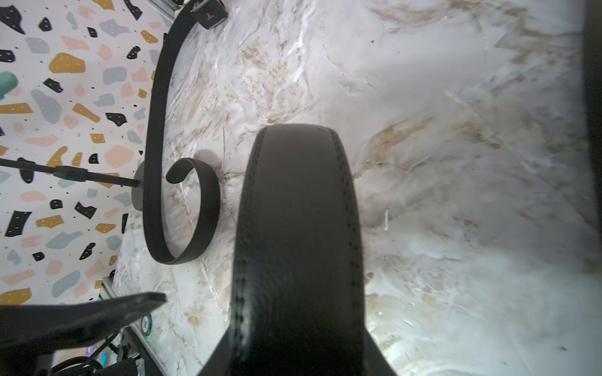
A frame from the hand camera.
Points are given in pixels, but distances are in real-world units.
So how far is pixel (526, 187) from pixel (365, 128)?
Approximately 13 cm
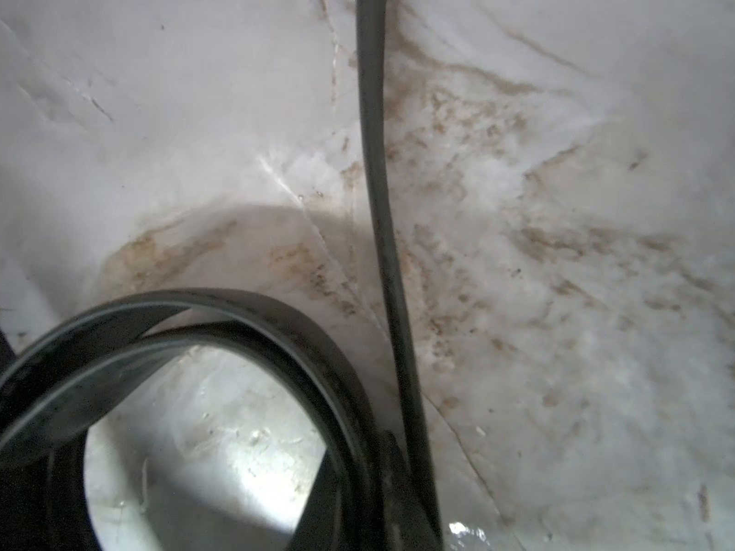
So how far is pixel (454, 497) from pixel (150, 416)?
Approximately 11 cm
